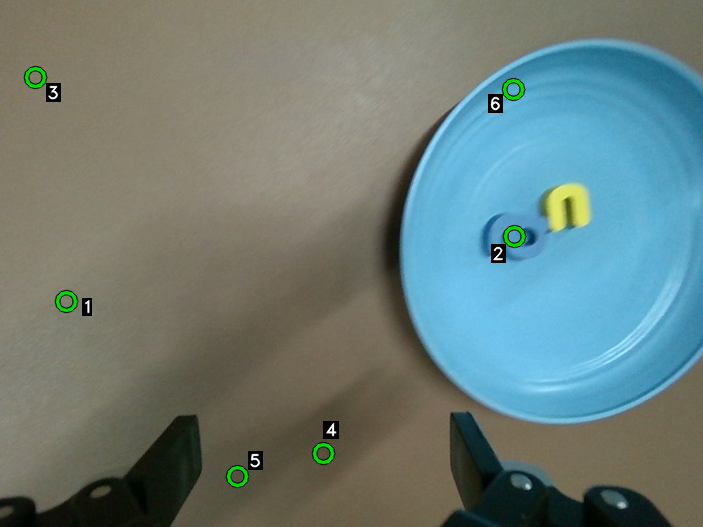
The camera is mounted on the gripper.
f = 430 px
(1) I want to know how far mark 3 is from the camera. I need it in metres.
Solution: 0.196
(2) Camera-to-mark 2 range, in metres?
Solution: 0.230
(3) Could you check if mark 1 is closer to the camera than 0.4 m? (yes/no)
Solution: yes
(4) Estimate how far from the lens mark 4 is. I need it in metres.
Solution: 0.241
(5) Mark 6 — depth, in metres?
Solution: 0.214
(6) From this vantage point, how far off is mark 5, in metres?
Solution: 0.236
